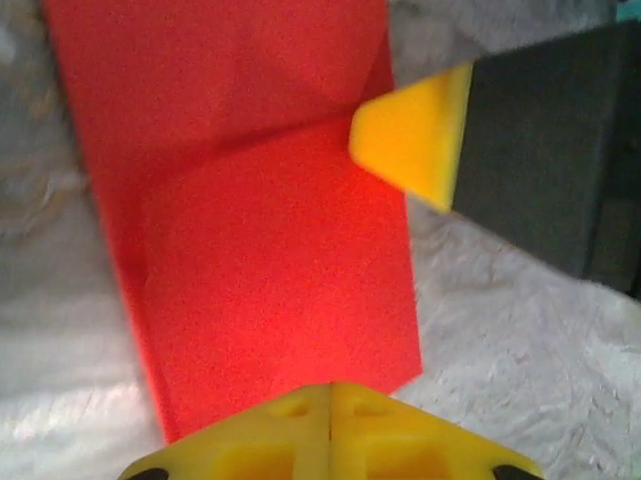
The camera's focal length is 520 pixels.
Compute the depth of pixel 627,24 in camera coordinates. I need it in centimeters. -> 11.2 centimeters
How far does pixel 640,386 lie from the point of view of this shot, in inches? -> 13.3 inches
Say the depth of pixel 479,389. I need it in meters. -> 0.224 meters
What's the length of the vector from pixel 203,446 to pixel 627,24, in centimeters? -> 11.9 centimeters
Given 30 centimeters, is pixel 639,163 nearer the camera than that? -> Yes
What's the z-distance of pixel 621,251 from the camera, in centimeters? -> 12.2 centimeters
